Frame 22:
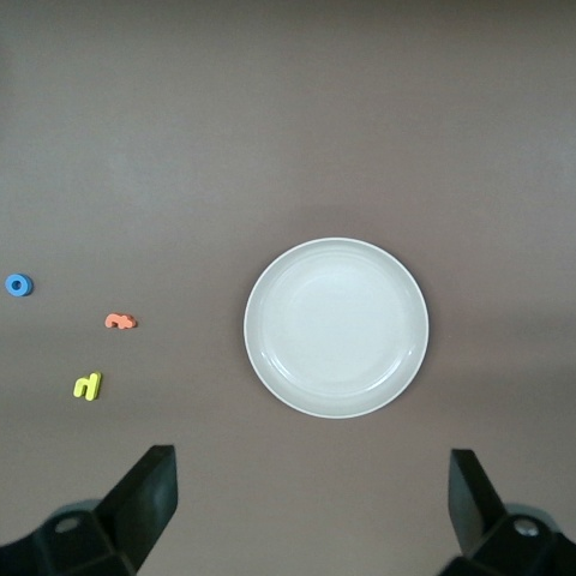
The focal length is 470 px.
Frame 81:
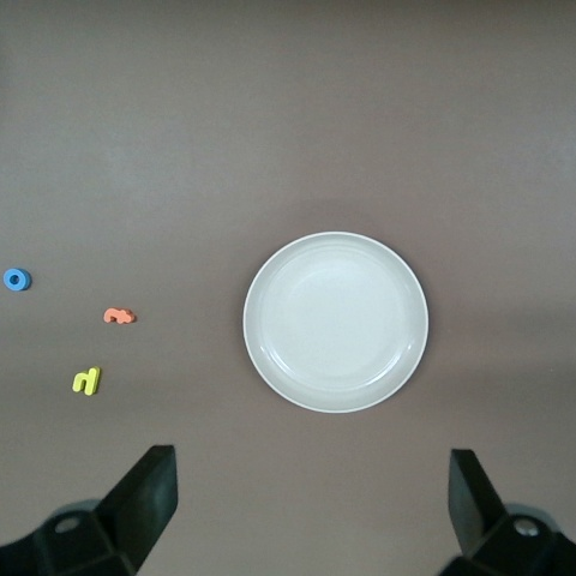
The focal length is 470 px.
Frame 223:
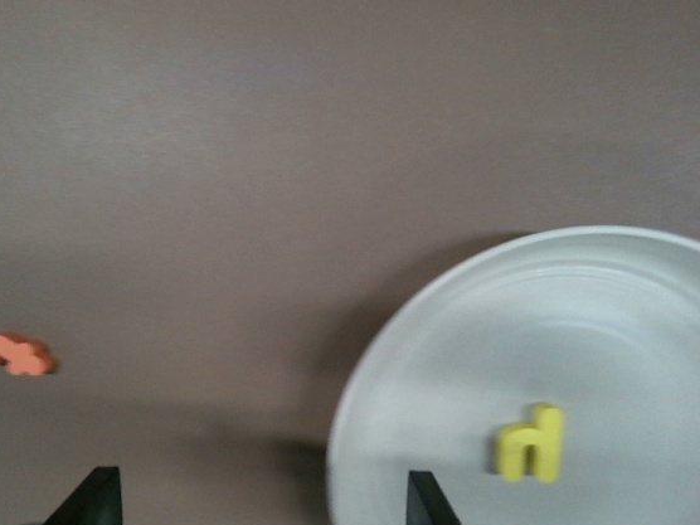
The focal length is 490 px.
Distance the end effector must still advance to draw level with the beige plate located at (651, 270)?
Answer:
Counting only the direction the gripper points, the beige plate located at (651, 270) is ahead of the jaw tips by 31 mm.
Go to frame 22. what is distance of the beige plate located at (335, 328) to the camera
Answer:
Seen from the camera, the beige plate located at (335, 328) lies at a depth of 520 mm.
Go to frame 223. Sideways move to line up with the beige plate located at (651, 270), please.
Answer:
The left-right offset of the beige plate located at (651, 270) with respect to the end effector is 148 mm to the right.
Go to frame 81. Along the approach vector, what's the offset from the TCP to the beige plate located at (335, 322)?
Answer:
Measured along the approach axis, the fingertips are short of the beige plate located at (335, 322) by 355 mm.
